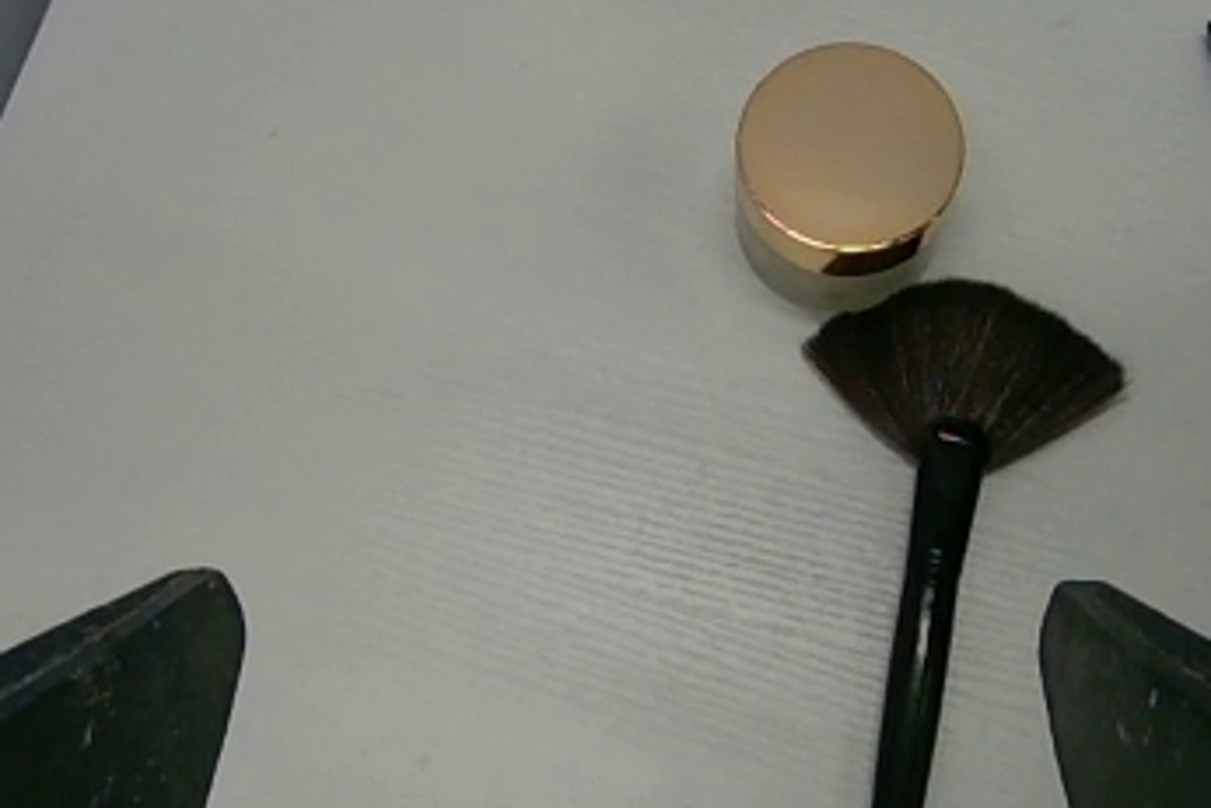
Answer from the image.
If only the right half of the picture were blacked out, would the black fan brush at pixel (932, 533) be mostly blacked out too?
Yes.
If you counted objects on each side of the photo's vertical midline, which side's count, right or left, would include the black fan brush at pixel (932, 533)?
Right.
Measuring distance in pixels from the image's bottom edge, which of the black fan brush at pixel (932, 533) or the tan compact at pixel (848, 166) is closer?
The black fan brush.
